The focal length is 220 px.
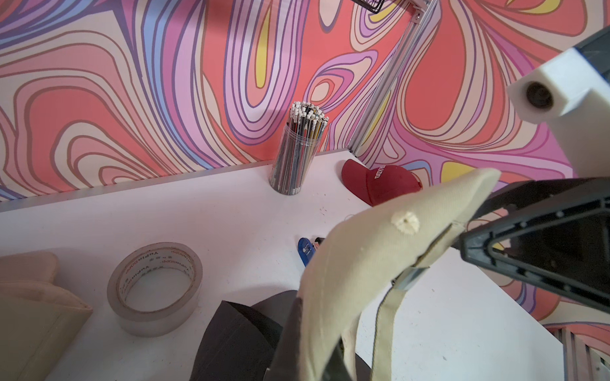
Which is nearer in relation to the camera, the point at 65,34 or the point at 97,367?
the point at 97,367

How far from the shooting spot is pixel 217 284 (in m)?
0.341

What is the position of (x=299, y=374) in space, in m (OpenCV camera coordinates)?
(-0.001, 0.047, 0.061)

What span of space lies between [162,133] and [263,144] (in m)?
0.239

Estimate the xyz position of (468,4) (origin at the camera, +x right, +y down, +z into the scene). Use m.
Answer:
(0.417, -0.444, 0.557)

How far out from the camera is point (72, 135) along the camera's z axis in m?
0.334

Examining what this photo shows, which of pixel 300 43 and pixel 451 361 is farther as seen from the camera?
pixel 300 43

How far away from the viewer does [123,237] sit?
34.3 cm

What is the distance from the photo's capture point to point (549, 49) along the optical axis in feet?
1.553

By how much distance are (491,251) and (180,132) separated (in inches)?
19.47

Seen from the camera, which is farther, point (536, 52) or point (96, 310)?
point (536, 52)

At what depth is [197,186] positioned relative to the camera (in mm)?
464

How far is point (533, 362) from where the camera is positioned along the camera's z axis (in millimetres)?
436

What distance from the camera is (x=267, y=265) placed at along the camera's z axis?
39.2 centimetres

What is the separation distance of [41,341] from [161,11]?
0.379 meters

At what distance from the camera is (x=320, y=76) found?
575 millimetres

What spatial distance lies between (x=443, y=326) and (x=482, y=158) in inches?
16.72
